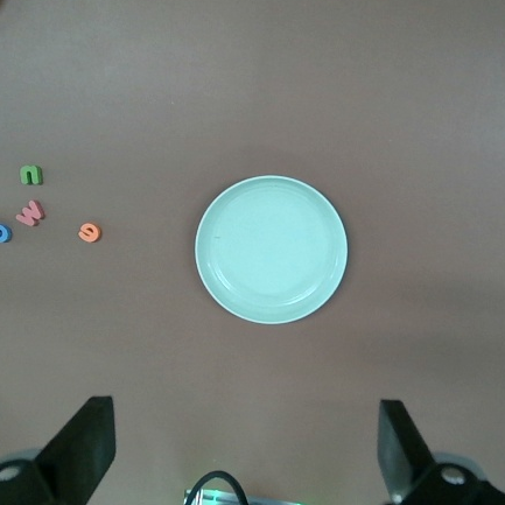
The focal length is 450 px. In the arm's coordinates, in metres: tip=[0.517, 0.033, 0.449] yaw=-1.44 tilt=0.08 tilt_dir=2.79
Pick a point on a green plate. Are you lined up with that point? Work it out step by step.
Green plate: at (271, 244)
Spot straight below the gripper: (280, 228)
Gap right in the picture: about -0.014 m
Gap up in the picture: about -0.021 m
Picture right, in the arm's axes = (cos(yaw), sin(yaw)) = (cos(-1.44), sin(-1.44)) = (0.130, -0.991)
Picture up, in the arm's axes = (-sin(yaw), cos(yaw)) = (0.991, 0.130)
Move = gap right * picture right + gap up * picture up = -0.014 * (0.130, -0.991) + (-0.021) * (0.991, 0.130) = (-0.023, 0.011) m
Target = tip + move = (0.517, 0.033) + (-0.023, 0.011) = (0.494, 0.044) m
Distance to move = sqrt((-0.023)^2 + 0.011^2) = 0.025 m
Lined up (within 0.02 m)? 0.025 >= 0.02, so no
